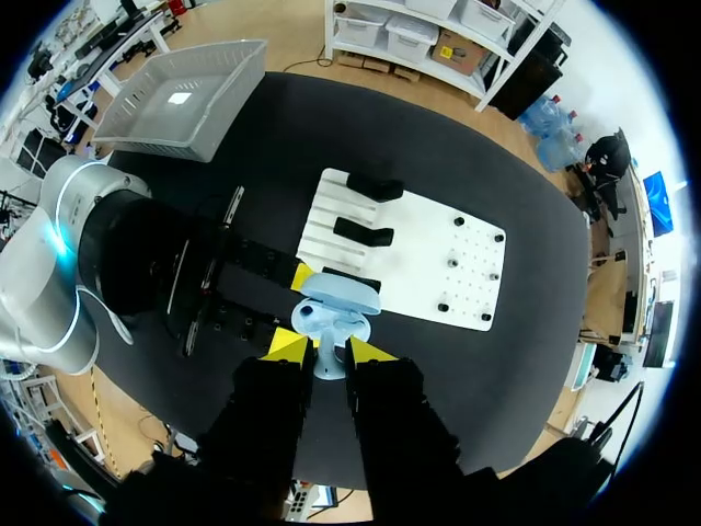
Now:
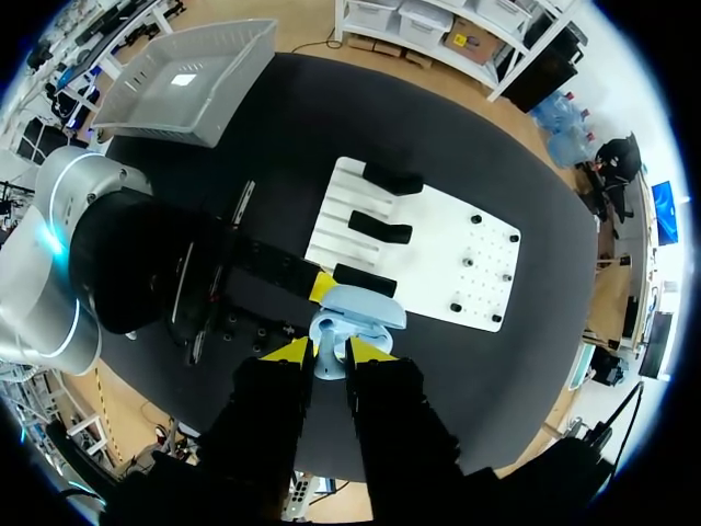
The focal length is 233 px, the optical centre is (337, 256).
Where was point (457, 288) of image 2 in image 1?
[443, 289]
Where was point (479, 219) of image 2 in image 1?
[462, 221]
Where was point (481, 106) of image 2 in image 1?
[468, 117]
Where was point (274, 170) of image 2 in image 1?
[265, 182]
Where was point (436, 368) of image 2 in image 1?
[428, 369]
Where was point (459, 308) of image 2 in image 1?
[446, 308]
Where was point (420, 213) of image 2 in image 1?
[402, 218]
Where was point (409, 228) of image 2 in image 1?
[390, 230]
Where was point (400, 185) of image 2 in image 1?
[382, 192]
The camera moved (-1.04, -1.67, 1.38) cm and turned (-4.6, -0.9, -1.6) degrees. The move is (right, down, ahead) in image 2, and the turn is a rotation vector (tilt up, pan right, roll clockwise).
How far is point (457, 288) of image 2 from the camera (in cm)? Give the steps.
Match in image 1: (443, 289)
Lens distortion: too large to triangulate
Depth by eye ≈ 27.0 cm
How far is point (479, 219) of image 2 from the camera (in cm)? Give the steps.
Match in image 1: (462, 221)
Lens distortion: too large to triangulate
Depth by eye ≈ 26.4 cm
